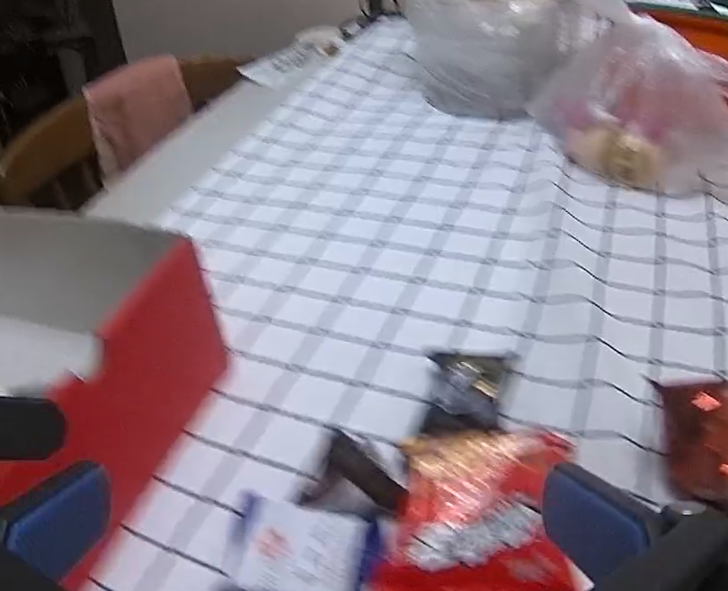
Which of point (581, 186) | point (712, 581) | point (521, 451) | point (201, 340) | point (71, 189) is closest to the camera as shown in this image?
point (712, 581)

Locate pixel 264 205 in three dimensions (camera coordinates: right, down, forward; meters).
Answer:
(-0.093, -0.085, 0.623)

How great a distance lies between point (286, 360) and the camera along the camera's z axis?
0.46 m

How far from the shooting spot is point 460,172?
635 mm

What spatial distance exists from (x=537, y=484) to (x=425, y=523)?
0.06m

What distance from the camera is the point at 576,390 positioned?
1.324 ft

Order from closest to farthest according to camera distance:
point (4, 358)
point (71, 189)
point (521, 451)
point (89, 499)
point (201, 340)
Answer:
point (89, 499)
point (521, 451)
point (201, 340)
point (4, 358)
point (71, 189)

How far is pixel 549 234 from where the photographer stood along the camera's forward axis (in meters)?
0.53

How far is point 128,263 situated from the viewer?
42.5 centimetres

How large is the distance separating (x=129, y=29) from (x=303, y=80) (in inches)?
24.76

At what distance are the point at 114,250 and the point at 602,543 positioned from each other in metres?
0.39

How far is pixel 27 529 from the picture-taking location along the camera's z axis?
87 mm

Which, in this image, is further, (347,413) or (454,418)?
(347,413)

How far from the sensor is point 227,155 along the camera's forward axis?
0.70m

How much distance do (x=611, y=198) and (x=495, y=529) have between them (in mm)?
376

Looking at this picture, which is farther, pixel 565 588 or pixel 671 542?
pixel 565 588

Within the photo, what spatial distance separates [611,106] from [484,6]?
0.19m

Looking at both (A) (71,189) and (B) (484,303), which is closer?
(B) (484,303)

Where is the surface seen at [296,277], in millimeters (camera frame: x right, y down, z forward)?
(-53, -14, 528)

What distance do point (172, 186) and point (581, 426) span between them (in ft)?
1.58

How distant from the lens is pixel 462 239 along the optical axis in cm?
54.8

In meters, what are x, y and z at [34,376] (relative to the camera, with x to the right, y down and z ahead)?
(-0.249, 0.061, 0.463)

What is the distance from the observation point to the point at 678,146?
0.55m
